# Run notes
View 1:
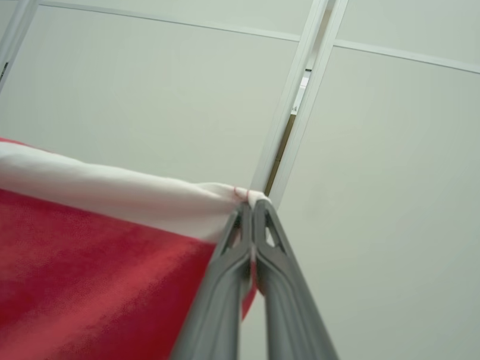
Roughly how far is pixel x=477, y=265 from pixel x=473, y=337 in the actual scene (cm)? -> 14.0 centimetres
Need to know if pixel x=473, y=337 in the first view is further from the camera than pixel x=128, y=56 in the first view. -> no
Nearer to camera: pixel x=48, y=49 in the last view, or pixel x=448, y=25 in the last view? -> pixel x=448, y=25 in the last view
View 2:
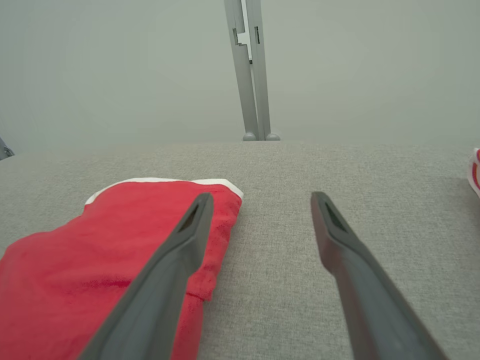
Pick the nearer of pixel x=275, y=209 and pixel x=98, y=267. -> pixel x=98, y=267
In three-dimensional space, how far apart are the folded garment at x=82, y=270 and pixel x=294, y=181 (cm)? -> 21.0 centimetres
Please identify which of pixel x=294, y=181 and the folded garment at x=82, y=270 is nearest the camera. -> the folded garment at x=82, y=270
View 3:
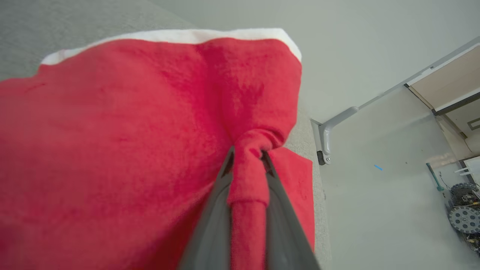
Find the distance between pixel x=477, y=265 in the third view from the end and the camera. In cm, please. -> 57.1 centimetres
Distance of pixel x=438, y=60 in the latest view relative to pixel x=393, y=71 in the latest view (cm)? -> 12.4 centimetres
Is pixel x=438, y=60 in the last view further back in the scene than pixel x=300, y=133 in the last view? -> yes
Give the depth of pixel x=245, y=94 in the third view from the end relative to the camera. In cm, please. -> 72.1 centimetres
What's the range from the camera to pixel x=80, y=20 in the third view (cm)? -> 16.1 centimetres
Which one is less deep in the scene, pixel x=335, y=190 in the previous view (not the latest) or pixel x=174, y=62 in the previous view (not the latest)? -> pixel x=335, y=190 in the previous view (not the latest)
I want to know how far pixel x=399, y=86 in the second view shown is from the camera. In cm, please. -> 53.9 centimetres
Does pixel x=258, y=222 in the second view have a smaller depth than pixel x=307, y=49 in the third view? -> yes
